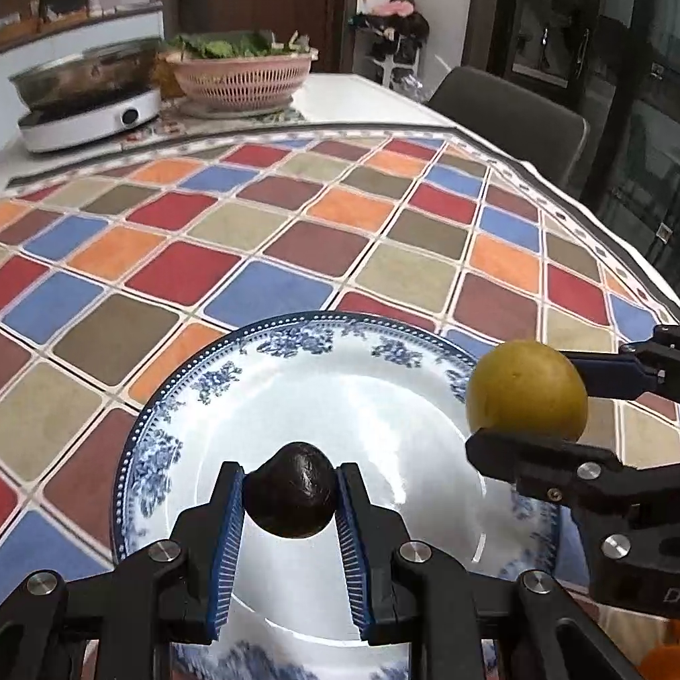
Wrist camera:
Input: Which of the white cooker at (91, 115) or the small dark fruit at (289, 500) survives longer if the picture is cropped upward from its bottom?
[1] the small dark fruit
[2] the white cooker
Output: 2
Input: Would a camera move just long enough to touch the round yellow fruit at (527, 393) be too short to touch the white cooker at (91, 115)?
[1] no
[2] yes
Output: 2
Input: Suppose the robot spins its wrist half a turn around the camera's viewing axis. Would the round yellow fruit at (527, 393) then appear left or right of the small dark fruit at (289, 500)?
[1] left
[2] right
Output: 1
